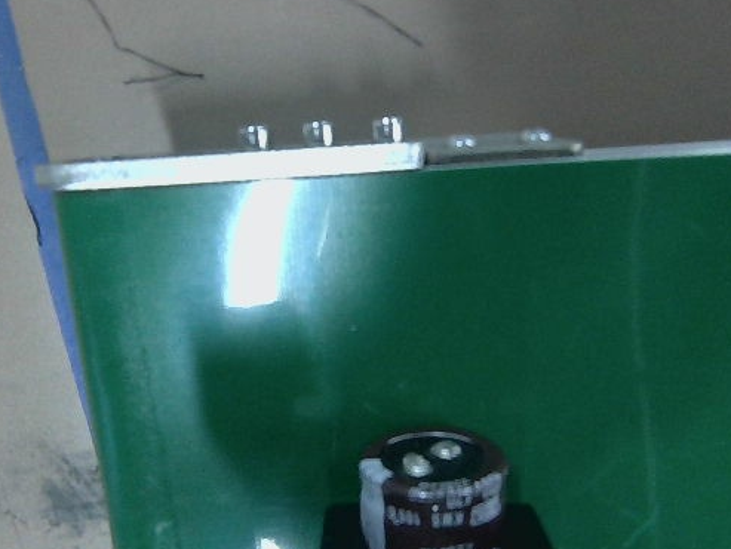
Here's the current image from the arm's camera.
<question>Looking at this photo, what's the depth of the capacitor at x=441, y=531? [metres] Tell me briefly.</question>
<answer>From the viewpoint of this photo, the capacitor at x=441, y=531 is 0.131 metres away.</answer>
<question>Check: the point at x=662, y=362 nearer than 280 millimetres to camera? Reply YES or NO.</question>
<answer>YES</answer>
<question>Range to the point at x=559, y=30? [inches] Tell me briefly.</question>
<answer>The z-distance from the camera to the point at x=559, y=30 is 8.0 inches.</answer>
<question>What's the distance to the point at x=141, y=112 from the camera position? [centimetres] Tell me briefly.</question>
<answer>The camera sees the point at x=141, y=112 at a depth of 20.9 centimetres.</answer>
